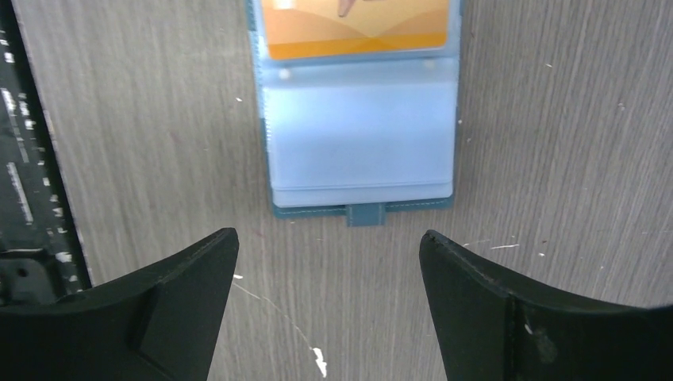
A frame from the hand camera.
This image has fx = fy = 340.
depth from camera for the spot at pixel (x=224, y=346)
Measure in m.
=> 0.242 metres.
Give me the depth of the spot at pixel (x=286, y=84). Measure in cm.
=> 16.8 centimetres.
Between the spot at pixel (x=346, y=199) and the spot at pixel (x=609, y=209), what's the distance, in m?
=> 0.159 metres.
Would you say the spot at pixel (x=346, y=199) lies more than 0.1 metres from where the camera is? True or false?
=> True.
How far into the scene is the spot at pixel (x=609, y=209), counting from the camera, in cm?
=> 20.3 centimetres.
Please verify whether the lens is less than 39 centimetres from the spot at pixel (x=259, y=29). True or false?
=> True.
